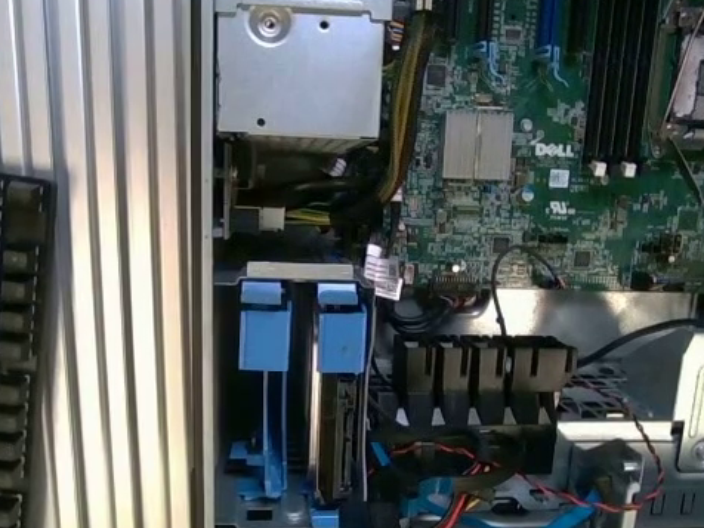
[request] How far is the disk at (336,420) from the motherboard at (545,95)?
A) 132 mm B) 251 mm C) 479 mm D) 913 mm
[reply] B)
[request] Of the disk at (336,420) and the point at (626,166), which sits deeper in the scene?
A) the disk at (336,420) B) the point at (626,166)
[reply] B)
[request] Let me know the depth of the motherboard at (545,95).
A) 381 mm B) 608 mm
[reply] A)
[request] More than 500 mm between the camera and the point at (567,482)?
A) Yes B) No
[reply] B)
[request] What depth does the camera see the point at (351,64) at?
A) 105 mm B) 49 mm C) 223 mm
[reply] C)
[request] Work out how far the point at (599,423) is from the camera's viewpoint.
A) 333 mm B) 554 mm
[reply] A)
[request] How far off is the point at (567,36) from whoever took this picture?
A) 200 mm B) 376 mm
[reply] B)
